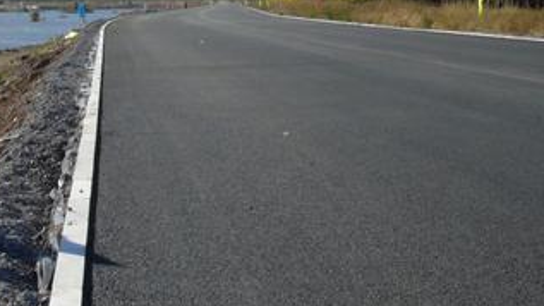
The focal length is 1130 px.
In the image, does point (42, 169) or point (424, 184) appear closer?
point (424, 184)

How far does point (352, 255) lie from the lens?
6710 millimetres

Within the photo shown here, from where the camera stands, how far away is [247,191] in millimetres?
8843

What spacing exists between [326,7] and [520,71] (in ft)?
163

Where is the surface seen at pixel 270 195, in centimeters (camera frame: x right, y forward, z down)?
(-1, 867, 32)

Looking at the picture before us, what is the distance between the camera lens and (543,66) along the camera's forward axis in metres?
20.8

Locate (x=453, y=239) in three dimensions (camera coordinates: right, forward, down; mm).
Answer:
(1118, 6990, 532)

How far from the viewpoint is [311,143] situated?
1137 centimetres

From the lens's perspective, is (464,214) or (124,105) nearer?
(464,214)

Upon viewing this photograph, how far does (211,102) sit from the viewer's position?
15.9 metres

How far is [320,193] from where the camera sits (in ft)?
28.5

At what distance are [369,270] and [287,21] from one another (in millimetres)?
56069

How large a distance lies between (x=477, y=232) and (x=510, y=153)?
322 centimetres

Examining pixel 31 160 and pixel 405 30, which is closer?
pixel 31 160

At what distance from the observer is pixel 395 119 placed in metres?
13.1

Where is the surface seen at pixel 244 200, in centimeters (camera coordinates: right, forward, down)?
(-21, 849, 35)

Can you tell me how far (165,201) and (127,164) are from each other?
1.93 m

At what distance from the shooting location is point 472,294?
19.1 ft

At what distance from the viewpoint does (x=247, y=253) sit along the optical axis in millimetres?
6865

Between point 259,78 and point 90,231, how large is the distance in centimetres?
1270

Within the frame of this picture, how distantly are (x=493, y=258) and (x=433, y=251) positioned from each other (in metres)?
0.37

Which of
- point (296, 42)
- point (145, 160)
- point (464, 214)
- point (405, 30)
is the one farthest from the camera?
point (405, 30)

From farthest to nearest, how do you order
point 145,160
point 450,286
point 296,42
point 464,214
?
point 296,42
point 145,160
point 464,214
point 450,286
